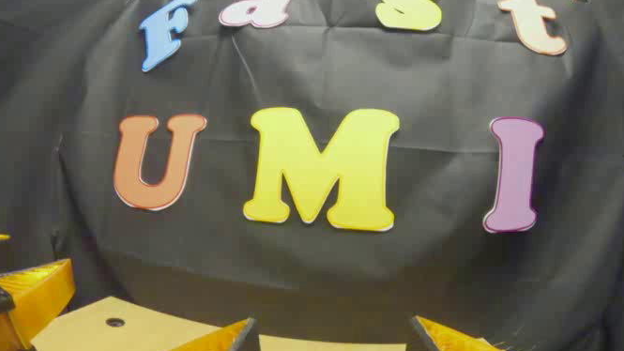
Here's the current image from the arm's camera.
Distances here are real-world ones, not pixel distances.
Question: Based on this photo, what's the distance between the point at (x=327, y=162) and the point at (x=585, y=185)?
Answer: Approx. 70.3 centimeters

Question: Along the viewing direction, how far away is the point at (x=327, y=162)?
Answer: Approx. 68.5 centimeters

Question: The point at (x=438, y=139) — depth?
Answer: Approx. 65.0 centimeters

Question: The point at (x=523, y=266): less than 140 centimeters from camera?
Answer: Yes

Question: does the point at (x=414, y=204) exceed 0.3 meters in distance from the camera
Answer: Yes

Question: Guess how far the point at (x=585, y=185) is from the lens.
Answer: Approx. 55.2 centimeters

